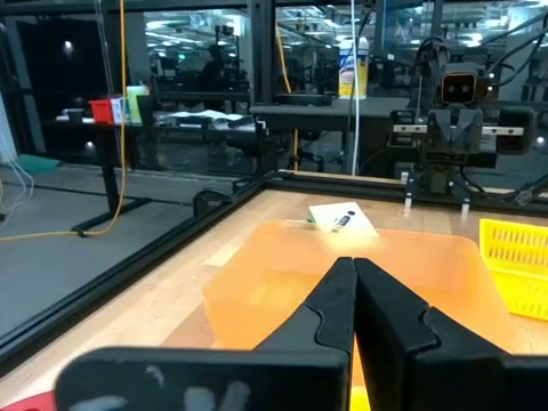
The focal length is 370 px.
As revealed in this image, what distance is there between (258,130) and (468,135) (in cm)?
81.9

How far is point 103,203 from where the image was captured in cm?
336.1

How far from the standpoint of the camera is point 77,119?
2431mm

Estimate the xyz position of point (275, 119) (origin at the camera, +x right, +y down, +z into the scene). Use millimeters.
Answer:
(8, -266, 1150)

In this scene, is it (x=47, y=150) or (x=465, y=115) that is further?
(x=47, y=150)

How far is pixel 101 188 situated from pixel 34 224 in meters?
0.83

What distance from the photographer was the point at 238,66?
3503 mm

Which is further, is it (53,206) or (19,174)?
(19,174)

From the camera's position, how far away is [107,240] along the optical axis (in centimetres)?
263.9

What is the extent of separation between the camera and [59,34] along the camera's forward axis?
12.750ft

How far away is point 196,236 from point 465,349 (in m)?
0.56

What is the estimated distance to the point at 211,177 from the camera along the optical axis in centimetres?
381.4

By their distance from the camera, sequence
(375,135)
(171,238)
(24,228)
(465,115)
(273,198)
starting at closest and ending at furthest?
(465,115)
(171,238)
(273,198)
(375,135)
(24,228)

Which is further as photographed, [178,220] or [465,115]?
[178,220]

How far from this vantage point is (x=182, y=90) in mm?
3753

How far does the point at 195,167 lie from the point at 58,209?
1.25 metres

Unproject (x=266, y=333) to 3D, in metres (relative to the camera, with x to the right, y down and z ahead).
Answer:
(-0.006, 0.107, 0.309)

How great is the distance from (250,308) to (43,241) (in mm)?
2815

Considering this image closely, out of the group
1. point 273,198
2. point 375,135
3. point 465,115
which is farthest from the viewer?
point 375,135

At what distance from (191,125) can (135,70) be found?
6.989 ft

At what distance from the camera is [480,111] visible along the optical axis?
1.538ft

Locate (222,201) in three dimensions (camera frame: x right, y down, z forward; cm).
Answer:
(-9.3, -0.7, 69.2)

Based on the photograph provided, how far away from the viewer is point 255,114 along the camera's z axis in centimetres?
117.7
